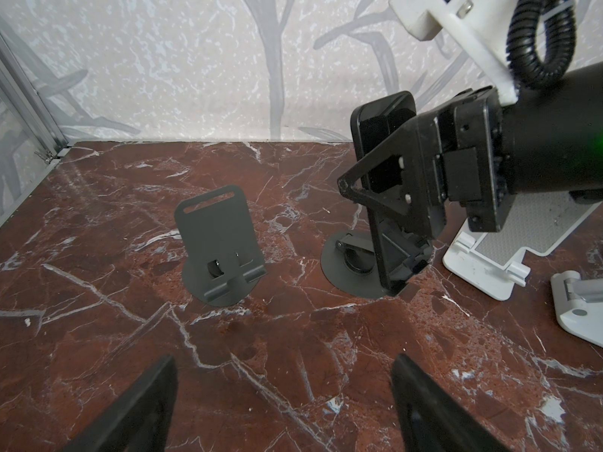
How far across, left or right, is the black stand at pixel (224, 267) from the jaws? I need it in cm. Roughly is fine. Answer in JSON. Count right as positive.
Answer:
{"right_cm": -5}
Moving forward 20 cm along where it's aimed, does the hand stay short of the black stand at pixel (224, 267)? Answer in JSON.
Answer:
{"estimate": false}
